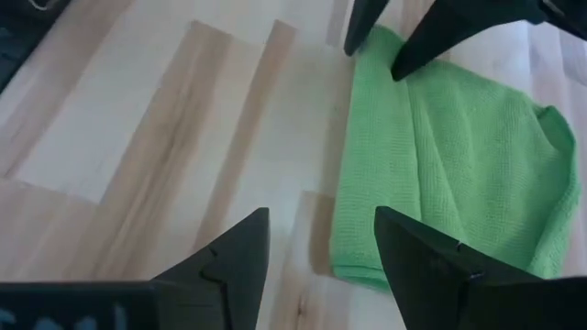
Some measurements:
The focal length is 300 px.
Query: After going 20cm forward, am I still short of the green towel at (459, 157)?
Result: No
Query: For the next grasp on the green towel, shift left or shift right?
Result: Right
